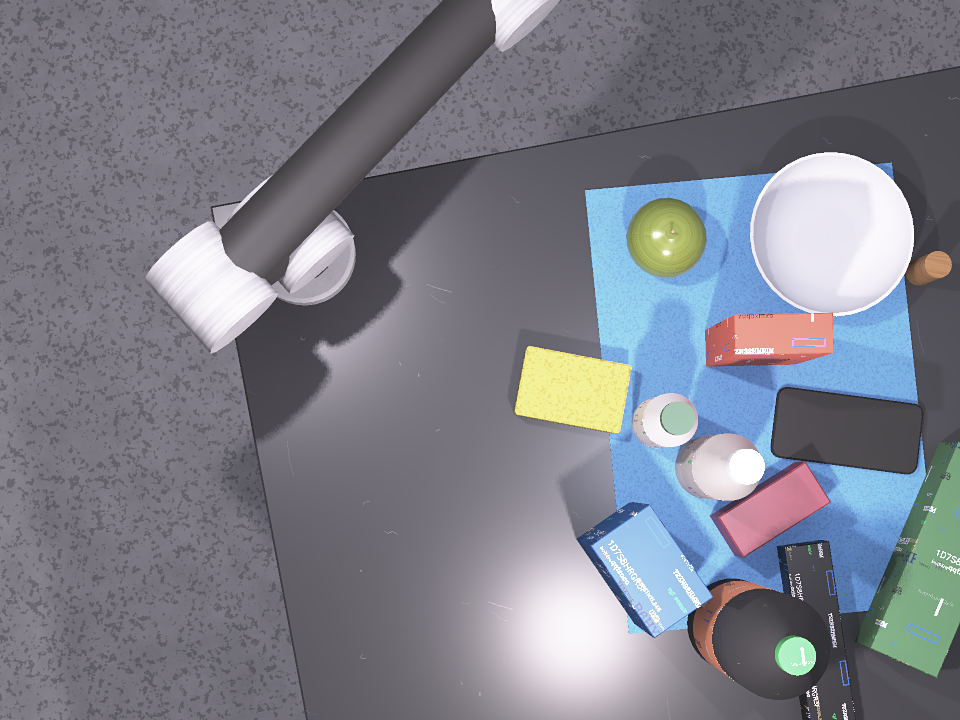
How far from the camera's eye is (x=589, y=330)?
5.830ft

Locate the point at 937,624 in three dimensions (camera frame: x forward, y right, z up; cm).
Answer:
(170.2, 42.6, -24.6)

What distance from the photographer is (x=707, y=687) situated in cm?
175.9

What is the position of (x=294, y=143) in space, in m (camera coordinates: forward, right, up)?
(2.416, -0.245, 0.286)

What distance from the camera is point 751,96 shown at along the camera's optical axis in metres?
2.437

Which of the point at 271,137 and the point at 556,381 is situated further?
the point at 271,137

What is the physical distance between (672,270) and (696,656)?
0.373m

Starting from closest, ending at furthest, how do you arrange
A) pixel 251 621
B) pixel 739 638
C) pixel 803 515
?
pixel 739 638 < pixel 803 515 < pixel 251 621

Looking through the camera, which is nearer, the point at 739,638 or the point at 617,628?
the point at 739,638

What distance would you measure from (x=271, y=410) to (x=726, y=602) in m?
0.475

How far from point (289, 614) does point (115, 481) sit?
2.295ft

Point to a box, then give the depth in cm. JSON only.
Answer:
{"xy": [922, 575], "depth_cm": 170.4}

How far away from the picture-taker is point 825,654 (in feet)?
4.977

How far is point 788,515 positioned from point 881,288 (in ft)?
0.783

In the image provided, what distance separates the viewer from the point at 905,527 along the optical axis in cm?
176.4

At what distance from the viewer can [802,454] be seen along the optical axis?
1765 mm

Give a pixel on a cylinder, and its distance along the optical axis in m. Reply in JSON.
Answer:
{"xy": [928, 268], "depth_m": 1.720}

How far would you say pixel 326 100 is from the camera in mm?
2421

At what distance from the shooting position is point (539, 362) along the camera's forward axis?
5.713ft
